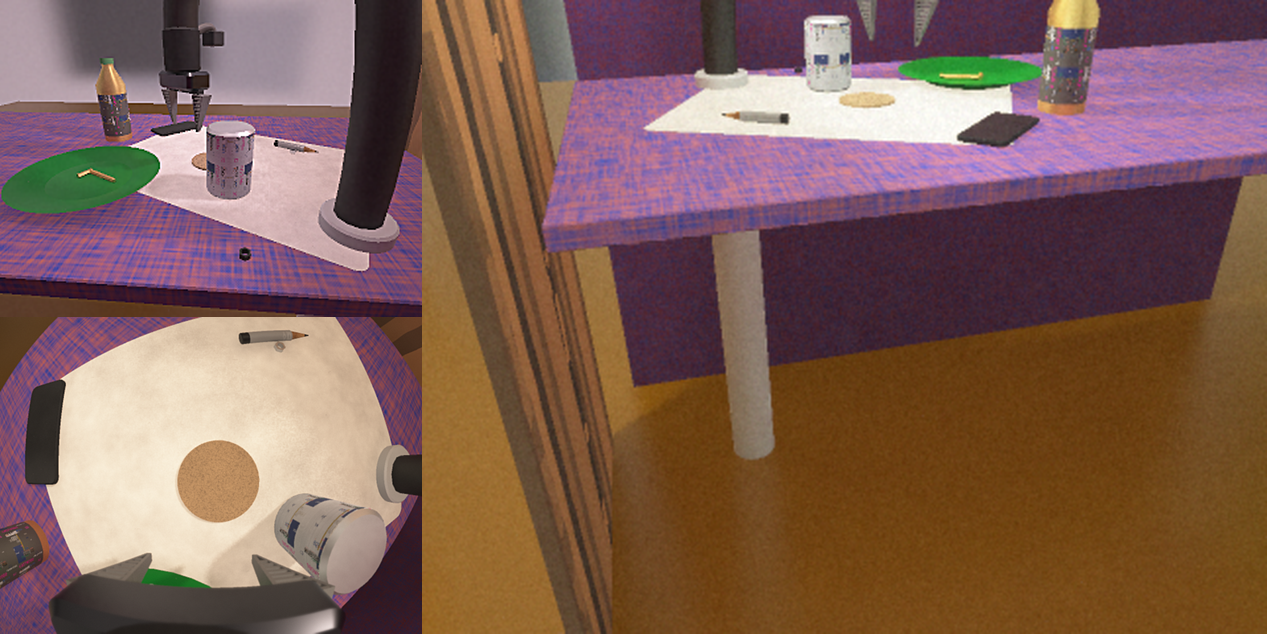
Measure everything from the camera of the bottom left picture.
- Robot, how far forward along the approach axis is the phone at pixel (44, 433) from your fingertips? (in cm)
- 6.5cm
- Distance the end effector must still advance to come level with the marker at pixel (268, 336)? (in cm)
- 6.6cm
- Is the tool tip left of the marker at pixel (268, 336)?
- yes
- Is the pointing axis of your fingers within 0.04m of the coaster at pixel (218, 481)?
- no
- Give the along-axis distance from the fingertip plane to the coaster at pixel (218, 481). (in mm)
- 77mm
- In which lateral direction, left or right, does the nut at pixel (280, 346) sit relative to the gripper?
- right
